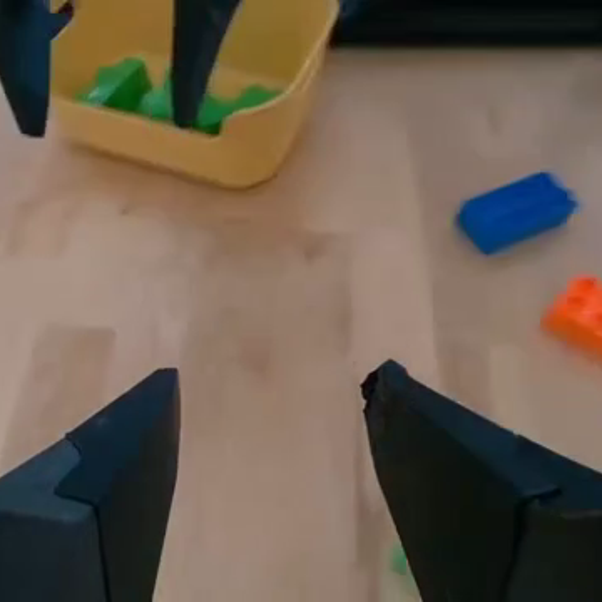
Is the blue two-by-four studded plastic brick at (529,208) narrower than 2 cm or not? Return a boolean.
False
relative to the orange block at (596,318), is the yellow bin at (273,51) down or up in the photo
Up.
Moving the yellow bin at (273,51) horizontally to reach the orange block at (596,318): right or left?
Right.
